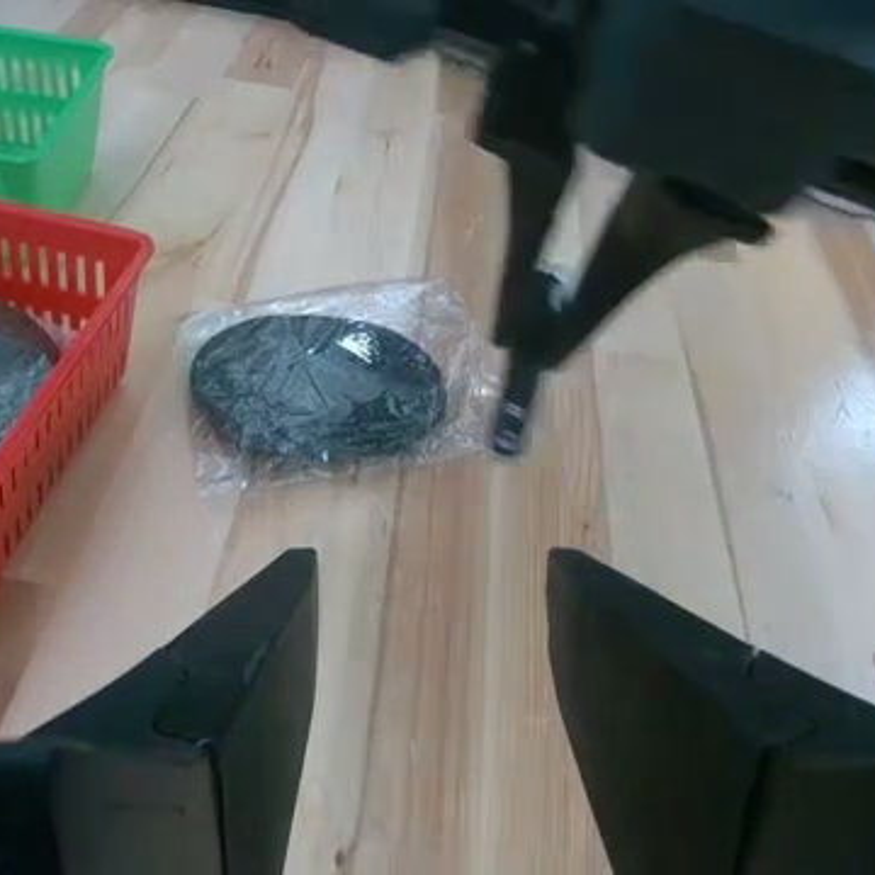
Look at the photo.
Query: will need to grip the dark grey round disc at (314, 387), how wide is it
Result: 0.096 metres
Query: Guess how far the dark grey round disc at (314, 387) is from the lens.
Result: 0.299 metres
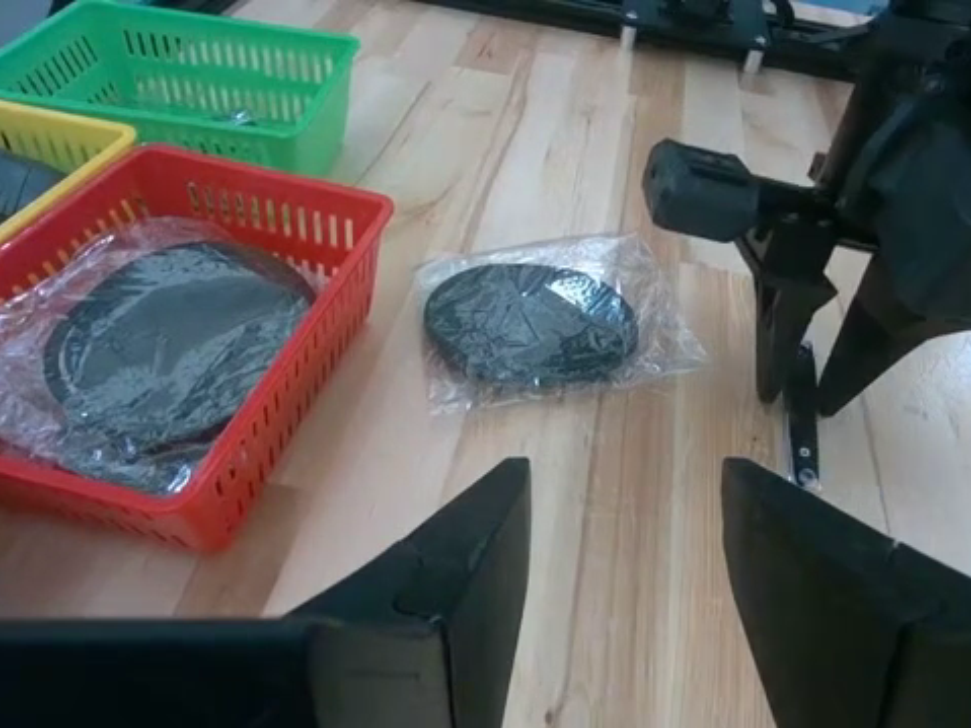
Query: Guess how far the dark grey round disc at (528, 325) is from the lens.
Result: 0.298 metres
